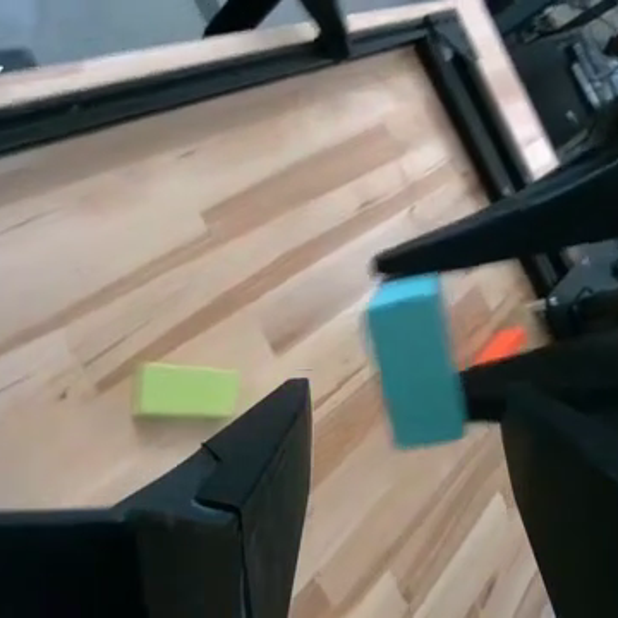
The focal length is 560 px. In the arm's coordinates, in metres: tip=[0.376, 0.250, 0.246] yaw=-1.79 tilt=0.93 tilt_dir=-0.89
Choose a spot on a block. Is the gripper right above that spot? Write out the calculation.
Block: at (418, 359)
Where the gripper would land: (424, 410)
Gap right in the image ≈ -0.005 m
Gap up in the image ≈ 0.009 m
Image right, in the arm's axes = (cos(yaw), sin(yaw)) = (cos(-1.79), sin(-1.79)) = (-0.217, -0.976)
Image up, in the arm's axes = (-sin(yaw), cos(yaw)) = (0.976, -0.217)
Move = gap right · image right + gap up · image up = -0.005 · (-0.217, -0.976) + 0.009 · (0.976, -0.217) = (0.010, 0.003) m
Target = tip + move = (0.376, 0.250) + (0.010, 0.003) = (0.386, 0.253) m
Distance to move = √(0.010² + 0.003²) = 0.010 m
Lined up (within 0.02 m)? 0.010 < 0.02, so yes
